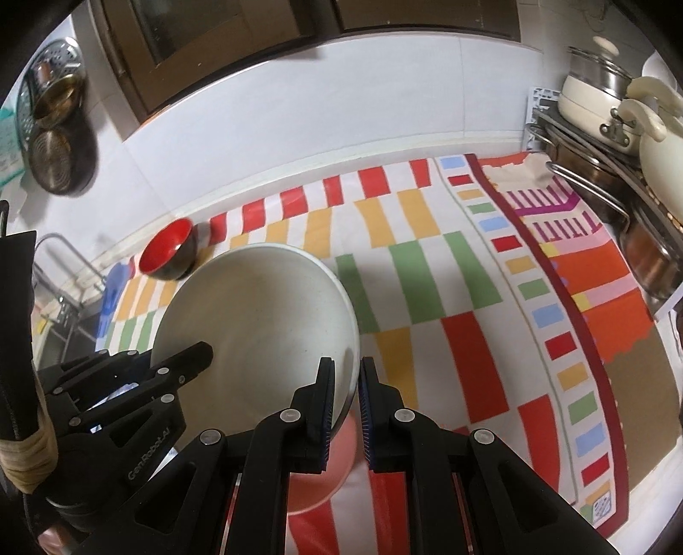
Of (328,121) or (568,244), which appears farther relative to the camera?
(328,121)

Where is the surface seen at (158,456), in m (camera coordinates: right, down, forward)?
(-0.072, 0.063, 0.067)

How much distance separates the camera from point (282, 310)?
0.16 meters

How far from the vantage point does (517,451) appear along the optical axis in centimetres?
15.2

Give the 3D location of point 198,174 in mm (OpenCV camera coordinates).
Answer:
(-246, -200, 358)

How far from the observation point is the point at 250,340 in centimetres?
16.5

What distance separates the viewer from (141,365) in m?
0.12

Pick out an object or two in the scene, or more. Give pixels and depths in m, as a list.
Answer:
- white bowl (256, 316): 0.166 m

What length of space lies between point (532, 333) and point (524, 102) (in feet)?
1.32

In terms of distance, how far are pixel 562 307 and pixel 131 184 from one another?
2.187 ft

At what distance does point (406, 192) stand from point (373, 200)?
0.05 metres

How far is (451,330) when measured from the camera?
0.23m

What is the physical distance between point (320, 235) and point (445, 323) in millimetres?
191

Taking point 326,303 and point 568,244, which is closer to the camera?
point 326,303

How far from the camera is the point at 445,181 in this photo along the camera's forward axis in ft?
1.15

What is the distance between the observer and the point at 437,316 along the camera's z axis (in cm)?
24.1

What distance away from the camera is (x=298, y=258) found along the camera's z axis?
0.437 ft

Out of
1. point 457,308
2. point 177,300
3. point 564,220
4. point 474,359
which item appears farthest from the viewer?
point 564,220
